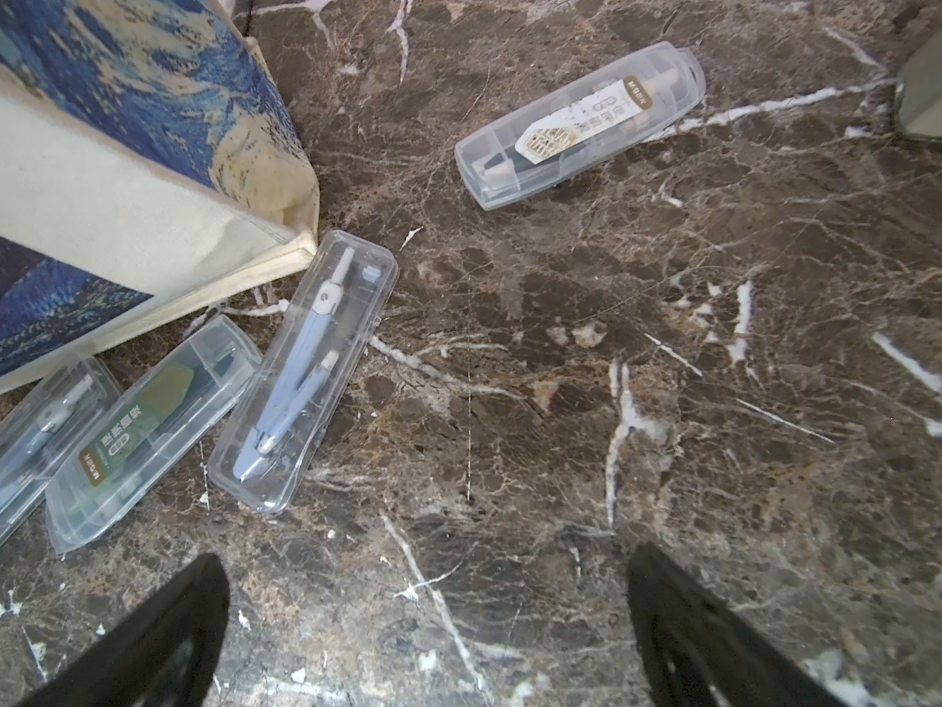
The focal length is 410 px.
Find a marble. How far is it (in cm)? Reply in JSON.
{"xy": [698, 353], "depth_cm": 19.7}
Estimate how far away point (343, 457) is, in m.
0.214
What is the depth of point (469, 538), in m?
0.194
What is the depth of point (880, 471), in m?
0.174
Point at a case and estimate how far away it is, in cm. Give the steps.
Pixel: (270, 438)
Edges: (267, 351), (343, 391)
Apparent size = √((343 − 267)² + (391 − 351)²) = 86 px
Real size ≈ 4.8 cm
Depth = focal length × real size / apparent size = 410 × 4.8 / 86 = 22.9 cm
